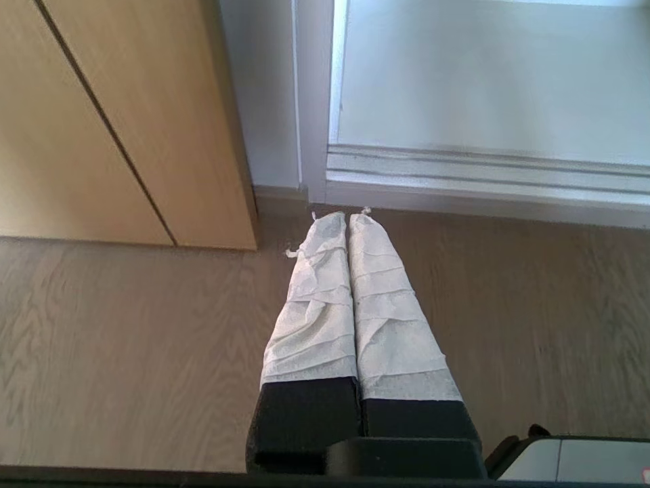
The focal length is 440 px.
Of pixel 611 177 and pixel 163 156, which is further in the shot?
pixel 611 177

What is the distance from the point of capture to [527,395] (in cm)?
74.5

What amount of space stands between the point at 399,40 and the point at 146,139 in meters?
0.730

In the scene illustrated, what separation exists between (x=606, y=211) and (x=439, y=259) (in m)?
0.336

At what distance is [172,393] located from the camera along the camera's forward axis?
0.720 metres

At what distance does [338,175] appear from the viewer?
2.859 feet

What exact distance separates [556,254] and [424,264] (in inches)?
10.31

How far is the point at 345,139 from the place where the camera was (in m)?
0.909

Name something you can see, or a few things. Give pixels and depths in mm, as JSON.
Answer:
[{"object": "floor", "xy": [36, 352], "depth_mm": 742}]

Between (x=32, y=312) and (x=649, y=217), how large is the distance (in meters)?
1.185

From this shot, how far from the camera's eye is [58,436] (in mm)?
678

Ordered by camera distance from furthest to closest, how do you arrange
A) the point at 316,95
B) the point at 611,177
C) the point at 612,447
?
the point at 611,177, the point at 316,95, the point at 612,447

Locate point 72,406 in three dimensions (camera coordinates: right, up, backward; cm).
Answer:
(-42.0, -27.0, -70.2)

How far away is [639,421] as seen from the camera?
73.2cm

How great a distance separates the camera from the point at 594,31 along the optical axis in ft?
3.553

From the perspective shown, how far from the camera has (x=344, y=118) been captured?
3.067ft

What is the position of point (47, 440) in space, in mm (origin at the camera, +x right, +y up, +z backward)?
(-447, -315, -673)

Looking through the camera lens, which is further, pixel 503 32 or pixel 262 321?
pixel 503 32
